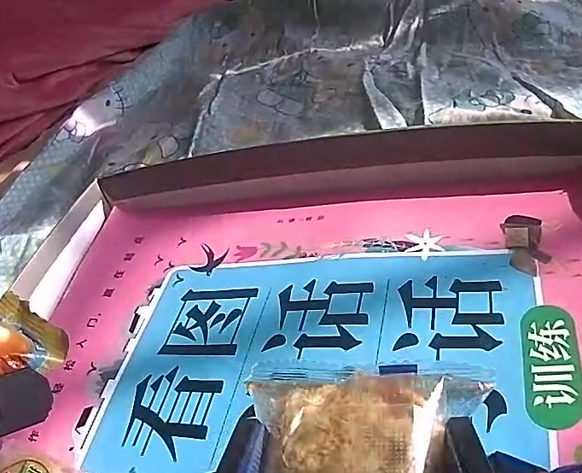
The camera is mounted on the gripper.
camera-to-point (294, 112) distance (centimeters) = 37.2
depth of point (174, 151) (centimeters) = 35.9
camera-to-point (194, 284) distance (centimeters) = 24.0
distance from point (379, 137) to point (512, 118) (centimeters) = 10.6
